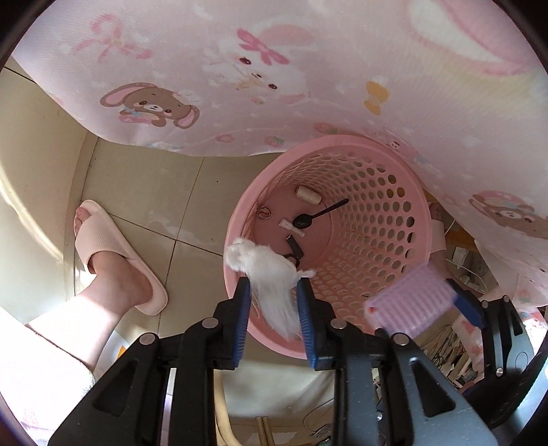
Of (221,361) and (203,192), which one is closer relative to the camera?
(221,361)

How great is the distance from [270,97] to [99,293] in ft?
1.081

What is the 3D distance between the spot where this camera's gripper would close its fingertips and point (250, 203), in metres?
0.067

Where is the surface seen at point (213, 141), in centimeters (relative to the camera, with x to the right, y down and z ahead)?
(-6.8, -10.1, 22.1)

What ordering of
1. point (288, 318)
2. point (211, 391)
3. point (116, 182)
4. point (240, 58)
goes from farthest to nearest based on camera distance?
1. point (116, 182)
2. point (288, 318)
3. point (240, 58)
4. point (211, 391)

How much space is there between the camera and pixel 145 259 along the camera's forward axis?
359mm

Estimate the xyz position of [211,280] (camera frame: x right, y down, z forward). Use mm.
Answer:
(-120, 99, 391)

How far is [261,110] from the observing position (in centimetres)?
15.8

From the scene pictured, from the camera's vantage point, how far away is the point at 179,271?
377 mm

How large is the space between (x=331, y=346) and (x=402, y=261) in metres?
0.235

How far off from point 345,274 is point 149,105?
1.165ft

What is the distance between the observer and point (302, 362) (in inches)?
18.23

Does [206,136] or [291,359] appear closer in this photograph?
[206,136]

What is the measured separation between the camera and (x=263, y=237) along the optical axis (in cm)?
38.9

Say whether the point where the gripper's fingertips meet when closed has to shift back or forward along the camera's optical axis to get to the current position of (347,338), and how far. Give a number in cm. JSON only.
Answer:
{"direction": "back", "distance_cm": 6.3}

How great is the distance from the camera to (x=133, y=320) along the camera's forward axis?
371mm

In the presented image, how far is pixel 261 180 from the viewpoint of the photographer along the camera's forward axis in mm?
164

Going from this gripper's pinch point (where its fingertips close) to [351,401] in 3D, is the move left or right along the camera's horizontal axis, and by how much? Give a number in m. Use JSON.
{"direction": "right", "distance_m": 0.023}

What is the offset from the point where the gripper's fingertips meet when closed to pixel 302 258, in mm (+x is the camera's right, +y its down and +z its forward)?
(59, 23, 279)

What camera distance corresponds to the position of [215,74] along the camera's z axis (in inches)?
3.95

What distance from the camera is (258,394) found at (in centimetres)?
46.0

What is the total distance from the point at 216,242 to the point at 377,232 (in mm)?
281

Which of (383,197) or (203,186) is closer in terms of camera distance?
(383,197)

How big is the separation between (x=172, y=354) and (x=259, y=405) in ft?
2.067

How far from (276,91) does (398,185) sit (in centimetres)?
18.1

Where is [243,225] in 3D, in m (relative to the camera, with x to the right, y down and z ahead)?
(-0.023, -0.003, 0.168)

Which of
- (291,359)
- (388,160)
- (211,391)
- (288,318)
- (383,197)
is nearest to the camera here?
(211,391)
